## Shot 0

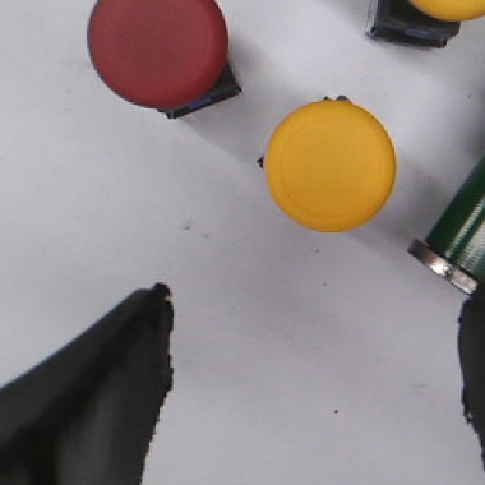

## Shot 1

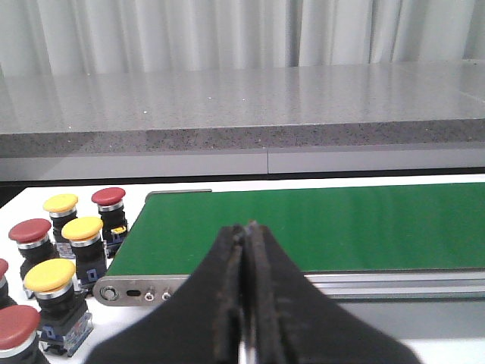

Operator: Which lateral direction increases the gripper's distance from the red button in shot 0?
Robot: Right.
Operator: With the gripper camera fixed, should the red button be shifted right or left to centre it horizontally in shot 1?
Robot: Right.
